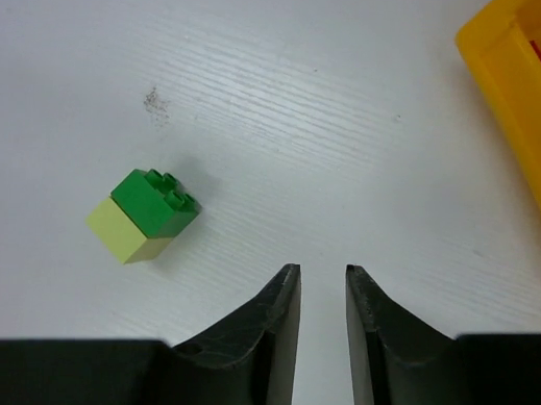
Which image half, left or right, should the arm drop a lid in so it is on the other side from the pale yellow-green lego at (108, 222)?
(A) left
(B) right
(B)
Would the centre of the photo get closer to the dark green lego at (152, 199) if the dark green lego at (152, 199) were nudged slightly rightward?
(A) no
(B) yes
(B)
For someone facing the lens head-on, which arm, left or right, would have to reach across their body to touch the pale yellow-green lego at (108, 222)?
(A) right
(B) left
(B)
